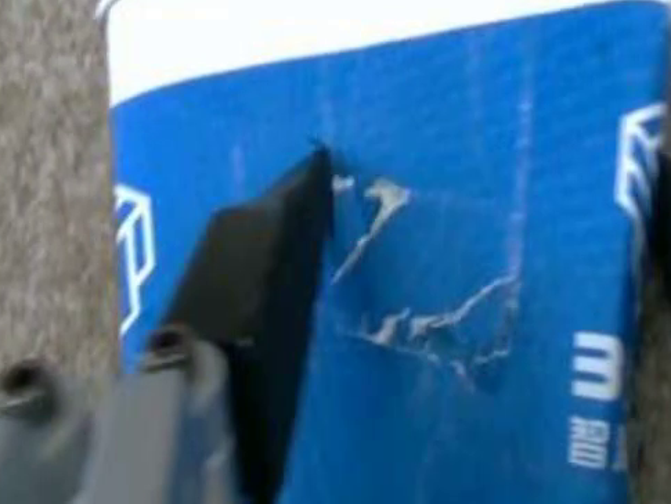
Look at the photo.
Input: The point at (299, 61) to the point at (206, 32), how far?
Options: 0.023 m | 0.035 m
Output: 0.023 m
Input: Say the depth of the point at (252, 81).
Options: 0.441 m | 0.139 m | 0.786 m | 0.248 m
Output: 0.139 m
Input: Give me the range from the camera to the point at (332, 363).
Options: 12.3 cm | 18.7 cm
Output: 12.3 cm
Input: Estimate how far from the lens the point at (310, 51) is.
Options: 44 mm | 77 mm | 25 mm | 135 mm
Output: 135 mm
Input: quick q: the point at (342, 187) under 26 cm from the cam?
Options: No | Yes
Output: Yes
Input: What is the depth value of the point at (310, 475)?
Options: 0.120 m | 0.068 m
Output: 0.120 m
